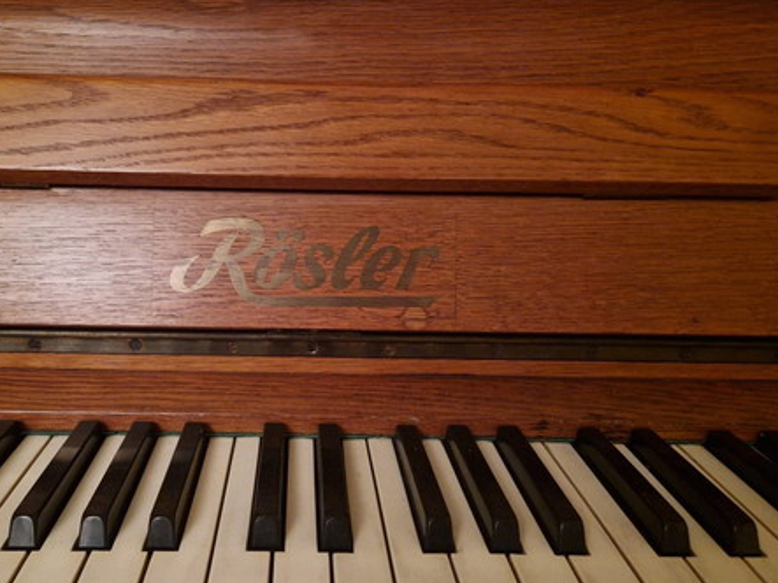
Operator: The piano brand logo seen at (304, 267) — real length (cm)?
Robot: about 13.8 cm
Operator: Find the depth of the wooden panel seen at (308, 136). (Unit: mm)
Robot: about 392 mm
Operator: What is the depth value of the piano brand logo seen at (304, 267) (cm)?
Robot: about 41.7 cm
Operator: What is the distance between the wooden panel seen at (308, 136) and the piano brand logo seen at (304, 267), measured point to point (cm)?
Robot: about 6.8 cm
